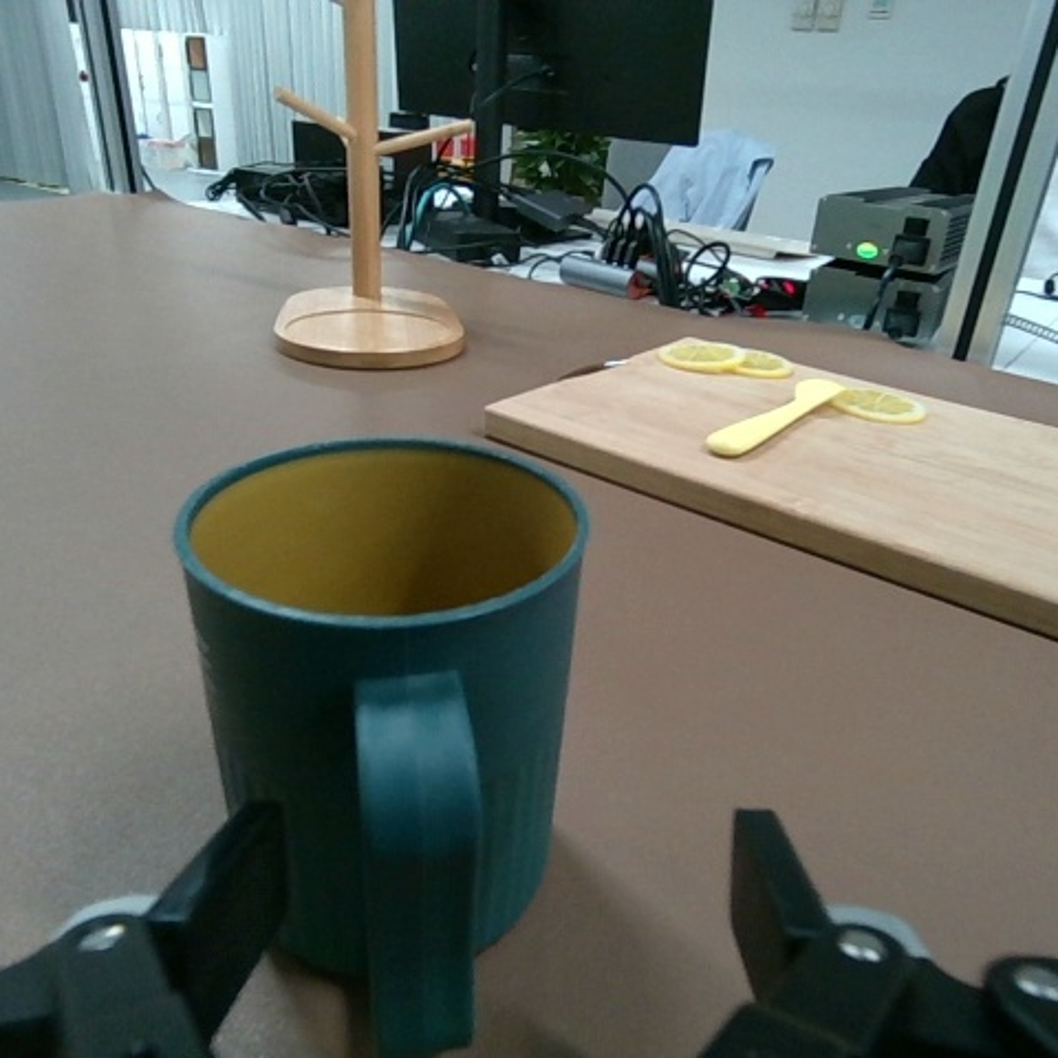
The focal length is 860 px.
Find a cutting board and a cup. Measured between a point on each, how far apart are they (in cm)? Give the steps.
Cutting board: pixel (1037, 527), depth: about 38.6 cm
Cup: pixel (382, 585), depth: about 22.1 cm
Difference in the image plane: about 26.3 cm
Depth difference = 38.6 - 22.1 = 16.5 cm
Total distance = sqrt(difference in the image plane^2 + depth difference^2) = sqrt(26.3^2 + 16.5^2) = 31.0 cm
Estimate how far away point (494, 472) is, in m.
0.205
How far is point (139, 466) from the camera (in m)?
0.414
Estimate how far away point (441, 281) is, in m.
0.855
